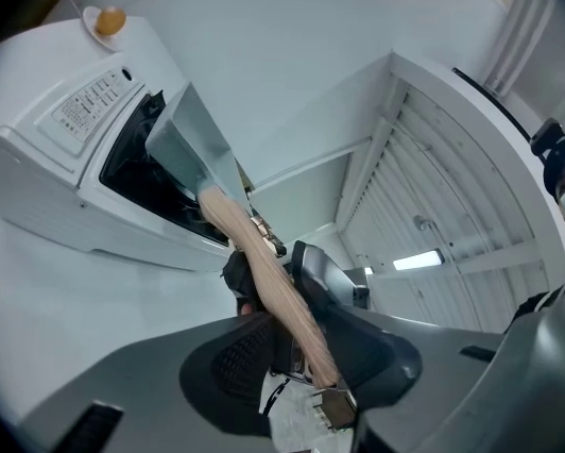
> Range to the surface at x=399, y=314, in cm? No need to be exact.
356 cm.
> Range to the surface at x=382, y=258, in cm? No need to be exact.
357 cm.
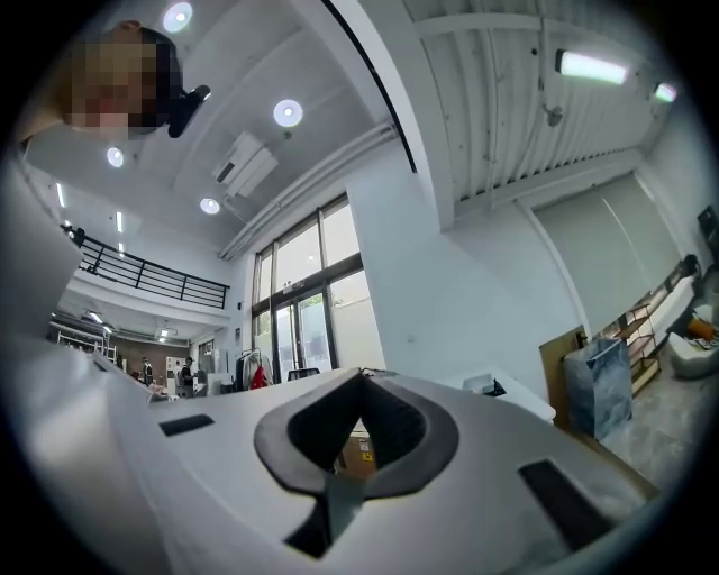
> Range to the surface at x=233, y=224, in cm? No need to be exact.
508 cm.
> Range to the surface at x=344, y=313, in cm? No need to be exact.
293 cm.
